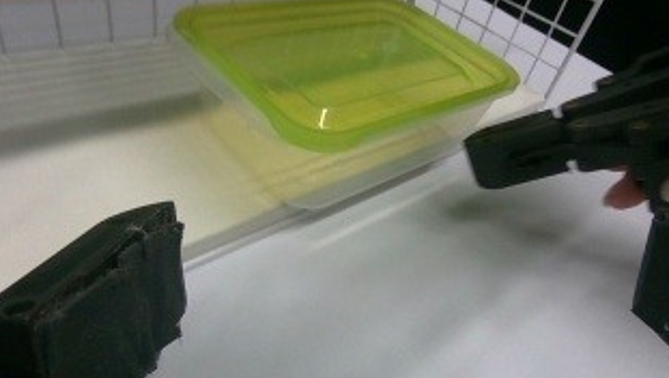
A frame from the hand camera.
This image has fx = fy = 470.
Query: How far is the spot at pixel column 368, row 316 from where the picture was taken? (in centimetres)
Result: 18.9
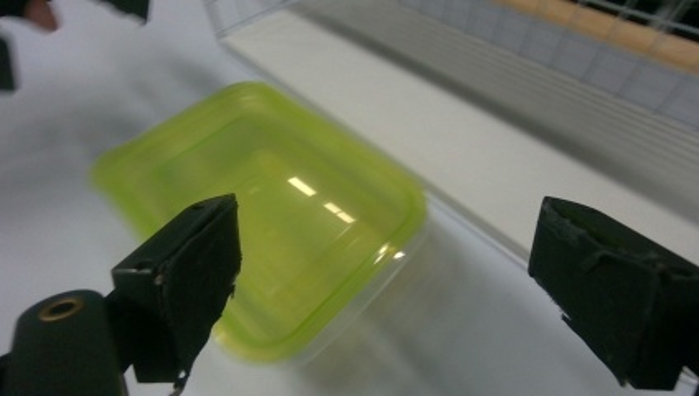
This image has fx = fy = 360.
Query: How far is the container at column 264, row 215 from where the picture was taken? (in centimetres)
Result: 22.4
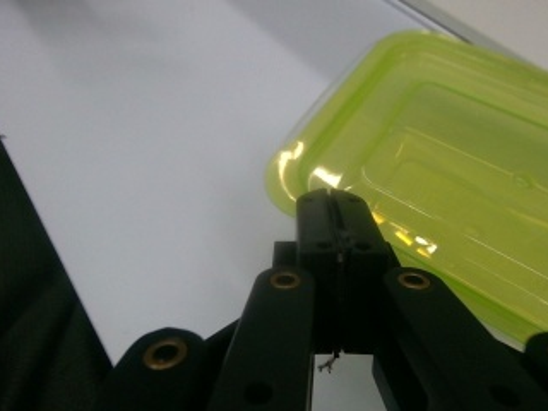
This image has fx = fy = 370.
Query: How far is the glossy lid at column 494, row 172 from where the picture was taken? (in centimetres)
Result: 17.6
